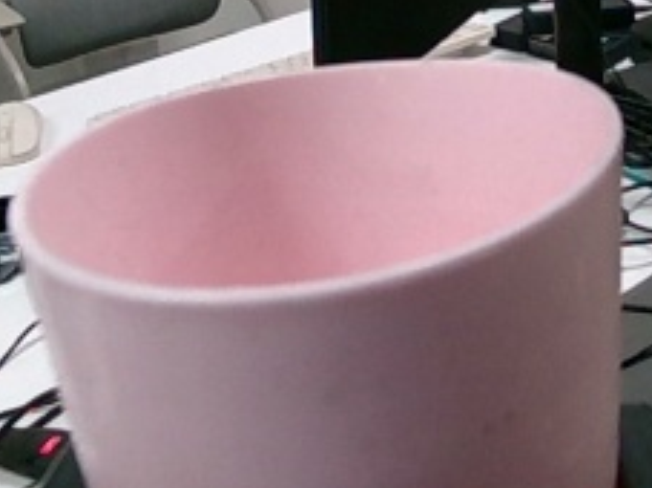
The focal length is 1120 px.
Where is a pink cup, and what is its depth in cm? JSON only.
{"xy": [328, 288], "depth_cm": 9.2}
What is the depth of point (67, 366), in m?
0.11
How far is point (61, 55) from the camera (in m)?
2.06
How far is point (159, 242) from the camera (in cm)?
14.1
